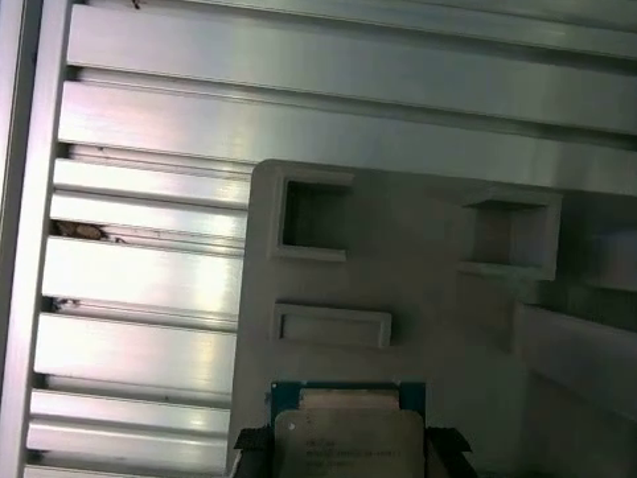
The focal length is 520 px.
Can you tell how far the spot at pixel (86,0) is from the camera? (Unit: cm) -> 27
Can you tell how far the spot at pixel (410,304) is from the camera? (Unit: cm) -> 27
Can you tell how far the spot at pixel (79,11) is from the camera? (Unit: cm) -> 27
